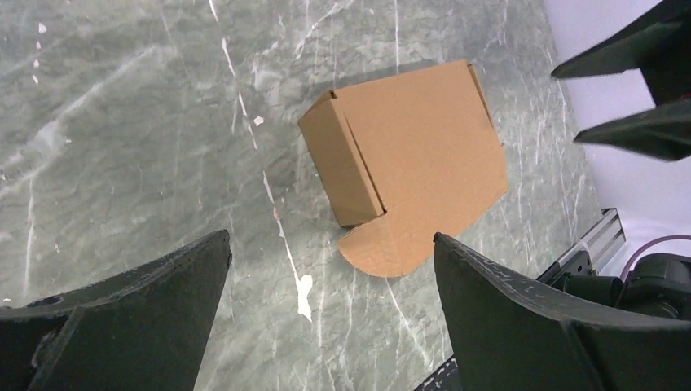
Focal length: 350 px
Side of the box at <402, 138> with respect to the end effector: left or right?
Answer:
right
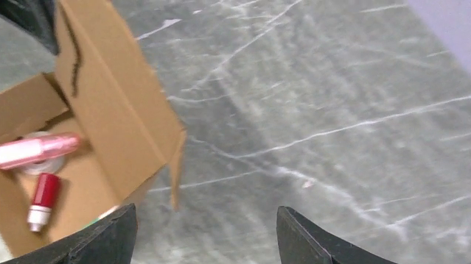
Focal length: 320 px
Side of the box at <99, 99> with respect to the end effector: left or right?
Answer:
left
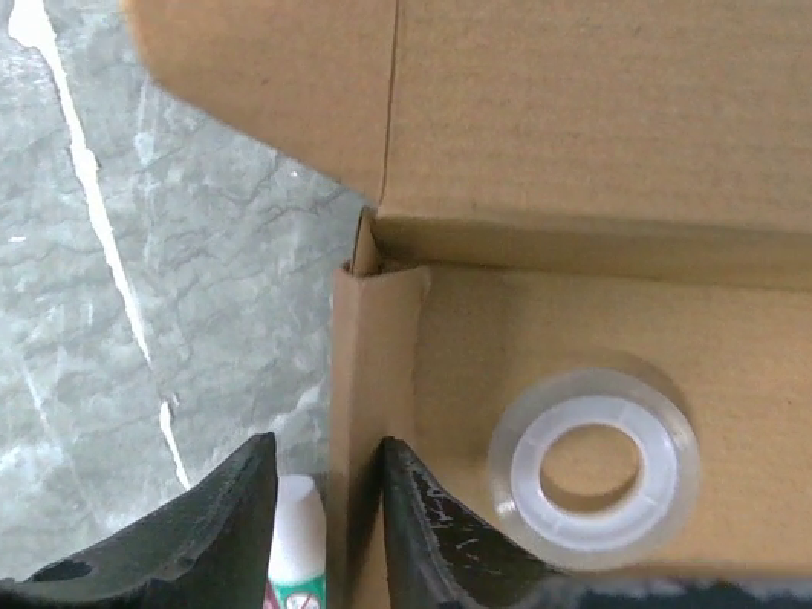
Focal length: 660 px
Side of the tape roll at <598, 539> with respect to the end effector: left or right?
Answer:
right
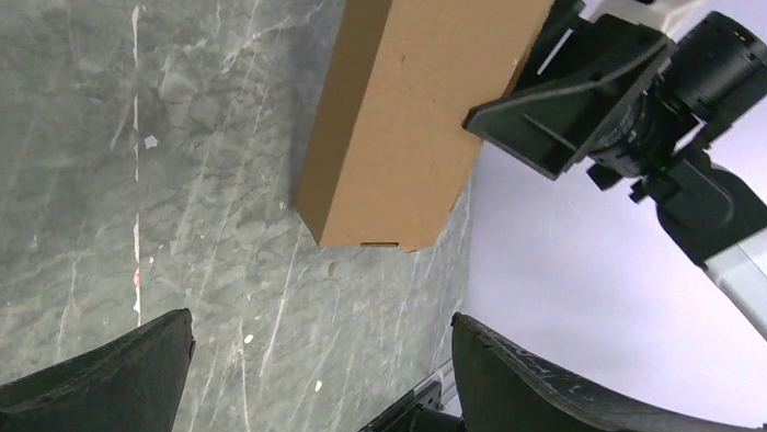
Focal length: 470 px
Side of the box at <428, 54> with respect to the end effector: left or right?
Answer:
right
